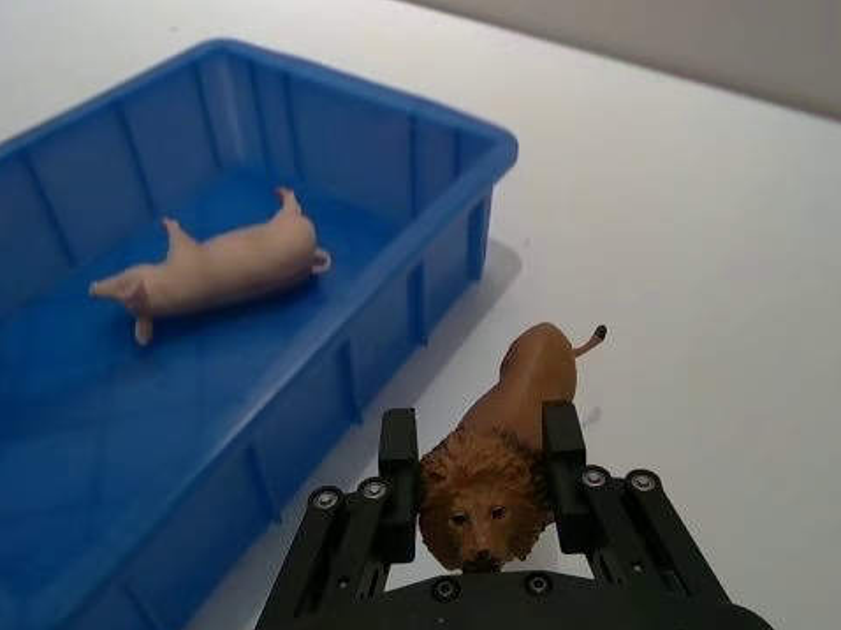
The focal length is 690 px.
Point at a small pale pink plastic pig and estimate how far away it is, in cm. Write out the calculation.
Location: (264, 259)
Endpoints: (112, 298), (311, 222)
Apparent span = sqrt((311 - 112)**2 + (298 - 222)**2) = 213 px
Real span ~ 8.4 cm
Distance from the camera = focal length * real span / apparent span = 690 * 8.4 / 213 = 27.2 cm
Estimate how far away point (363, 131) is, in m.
0.322
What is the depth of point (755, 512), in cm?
24.4
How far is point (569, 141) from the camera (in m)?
0.415
